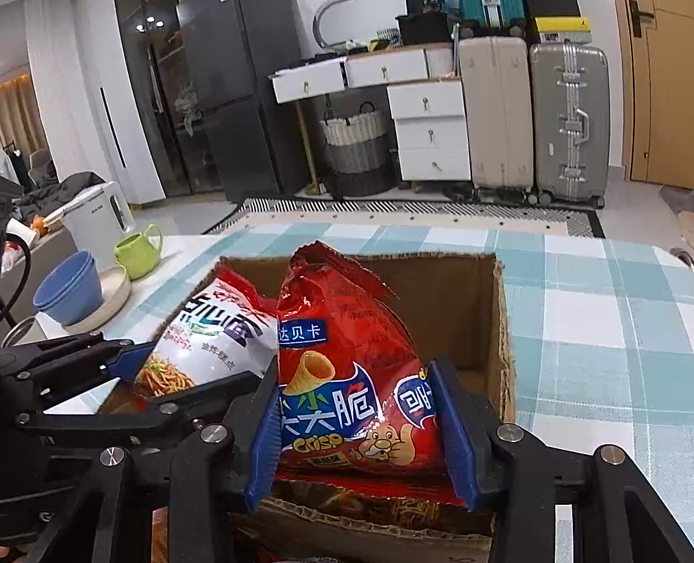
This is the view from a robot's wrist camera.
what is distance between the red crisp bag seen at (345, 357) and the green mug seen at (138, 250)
0.85 m
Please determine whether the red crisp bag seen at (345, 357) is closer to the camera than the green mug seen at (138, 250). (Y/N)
Y
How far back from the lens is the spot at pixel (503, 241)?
0.42 m
